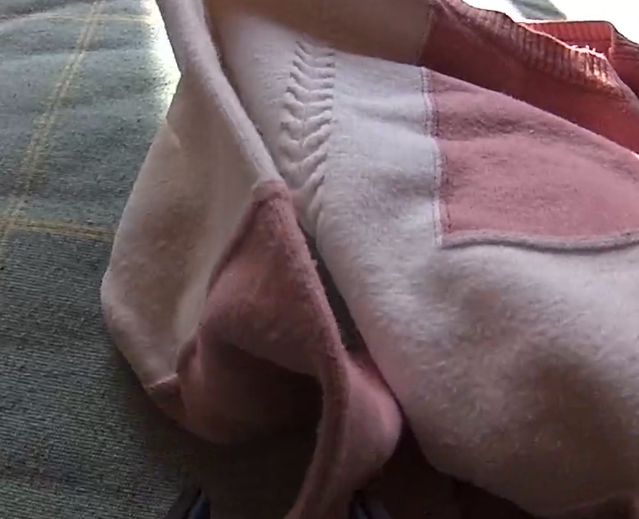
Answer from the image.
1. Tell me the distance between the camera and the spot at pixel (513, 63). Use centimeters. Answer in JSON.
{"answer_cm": 32.3}
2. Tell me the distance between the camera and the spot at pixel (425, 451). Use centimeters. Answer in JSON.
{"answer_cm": 18.5}
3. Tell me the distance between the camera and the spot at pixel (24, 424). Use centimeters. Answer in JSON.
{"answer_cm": 20.4}
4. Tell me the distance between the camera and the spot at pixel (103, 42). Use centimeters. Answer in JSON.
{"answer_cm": 31.5}
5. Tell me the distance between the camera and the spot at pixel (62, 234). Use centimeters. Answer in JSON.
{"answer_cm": 24.7}
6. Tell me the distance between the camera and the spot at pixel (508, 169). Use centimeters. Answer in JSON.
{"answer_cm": 24.4}
